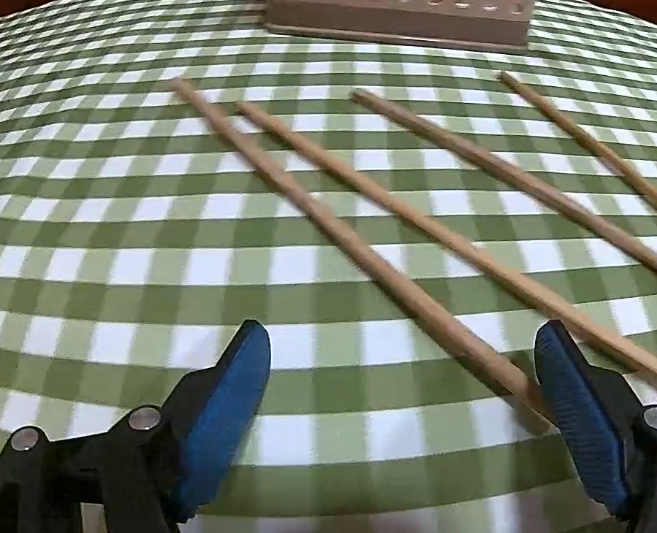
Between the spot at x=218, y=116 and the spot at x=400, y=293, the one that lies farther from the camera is the spot at x=218, y=116.
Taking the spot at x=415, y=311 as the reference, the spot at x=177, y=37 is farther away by 5.4 in.
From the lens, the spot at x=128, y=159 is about 7.4 in away.
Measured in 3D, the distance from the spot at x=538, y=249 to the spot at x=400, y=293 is 2.2 in.
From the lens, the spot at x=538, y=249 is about 5.9 in away.
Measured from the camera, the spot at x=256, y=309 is 5.5 in away.
